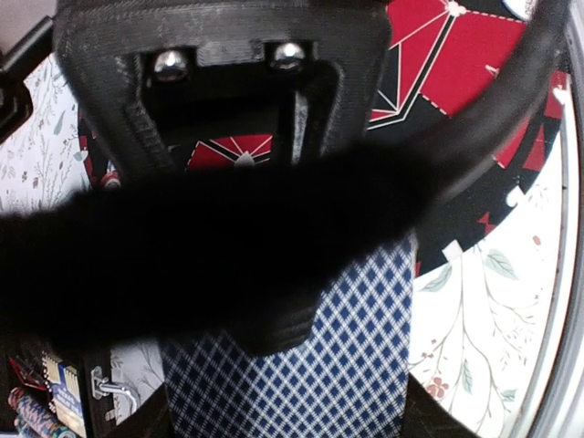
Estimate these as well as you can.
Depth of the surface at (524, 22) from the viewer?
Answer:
168 millimetres
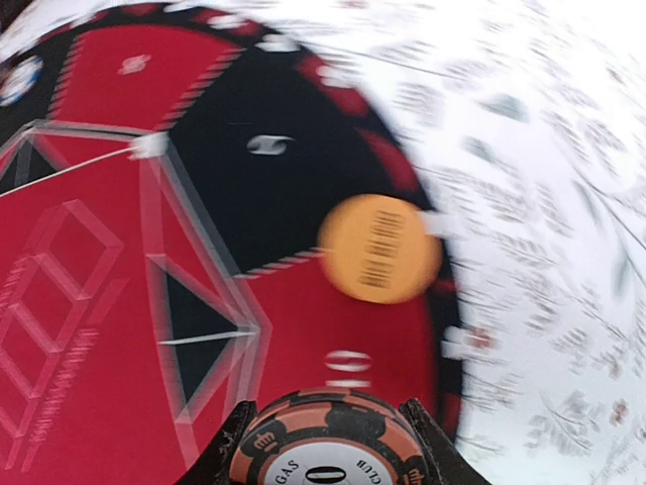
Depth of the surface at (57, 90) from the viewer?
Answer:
170 millimetres
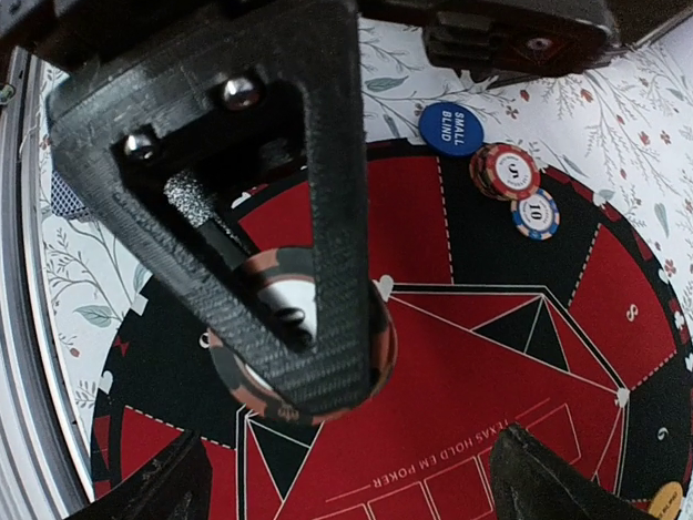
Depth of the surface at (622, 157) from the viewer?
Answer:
264 millimetres
